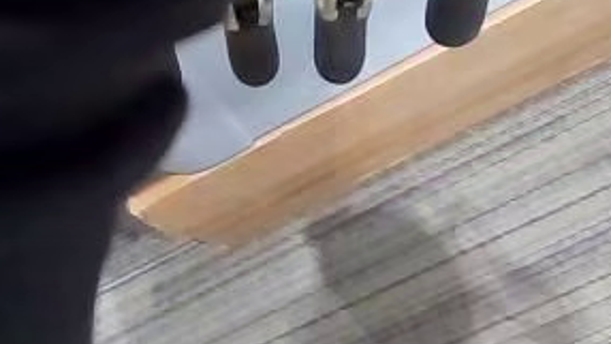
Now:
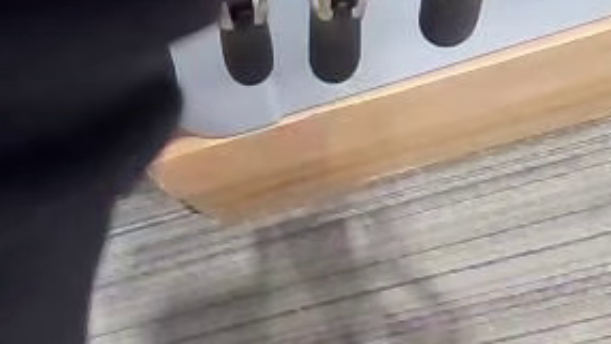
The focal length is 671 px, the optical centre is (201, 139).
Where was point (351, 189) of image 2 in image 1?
[347, 191]
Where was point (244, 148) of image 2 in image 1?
[227, 176]
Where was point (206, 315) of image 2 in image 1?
[231, 340]
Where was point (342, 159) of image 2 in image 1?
[329, 166]
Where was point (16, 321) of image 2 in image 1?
on the gripper
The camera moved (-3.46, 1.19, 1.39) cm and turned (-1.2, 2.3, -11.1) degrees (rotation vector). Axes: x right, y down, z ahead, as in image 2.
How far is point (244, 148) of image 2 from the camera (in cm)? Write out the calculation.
Match in image 1: (227, 176)
Lens distortion: small
Without the rotation = (227, 176) rotated by (1.2, -2.3, 11.1) degrees = (194, 164)
Parallax in x = 194 - 244 = -50 px
Pixels from centre = 194 - 201 = -7 px
Depth = (focal length × move right - pixels from centre × move ahead) / parallax = (671 × (-3.46) - (-7) × 1.39) / (-50) = (-2321.66 - (-9.73)) / (-50) = -2311.93 / (-50) = 46.2 cm
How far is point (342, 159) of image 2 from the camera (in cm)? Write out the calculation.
Match in image 1: (329, 166)
Lens distortion: small
Without the rotation = (329, 166) rotated by (1.2, -2.3, 11.1) degrees = (295, 173)
Parallax in x = 295 - 342 = -47 px
Pixels from centre = 295 - 201 = 94 px
Depth = (focal length × move right - pixels from centre × move ahead) / parallax = (671 × (-3.46) - 94 × 1.39) / (-47) = (-2321.66 - 130.66) / (-47) = -2452.32 / (-47) = 52.2 cm
